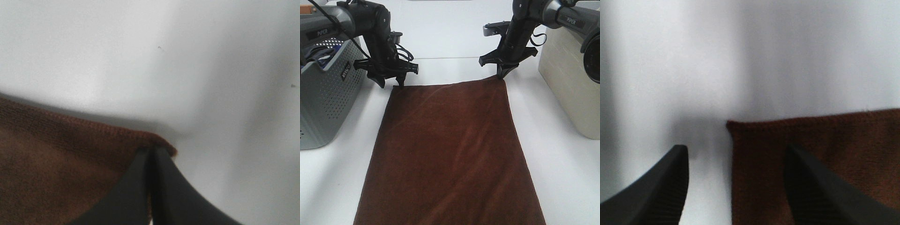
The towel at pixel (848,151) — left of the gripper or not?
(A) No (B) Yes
(A) No

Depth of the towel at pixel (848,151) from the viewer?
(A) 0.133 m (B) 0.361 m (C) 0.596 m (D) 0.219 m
(A) 0.133 m

